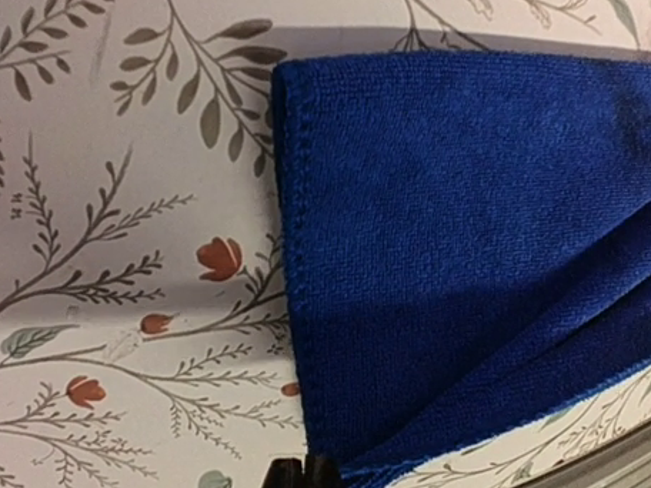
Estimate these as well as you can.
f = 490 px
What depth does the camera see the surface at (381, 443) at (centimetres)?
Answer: Close to 14.8 centimetres.
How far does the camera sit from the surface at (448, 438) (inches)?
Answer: Maybe 5.7 inches.
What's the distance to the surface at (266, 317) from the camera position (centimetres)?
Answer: The surface at (266, 317) sits about 13.0 centimetres away.
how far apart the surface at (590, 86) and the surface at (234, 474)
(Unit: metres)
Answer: That's roughly 0.170 metres.
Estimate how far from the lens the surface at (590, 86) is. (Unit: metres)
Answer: About 0.127 metres.
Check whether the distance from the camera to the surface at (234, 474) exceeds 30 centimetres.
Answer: no
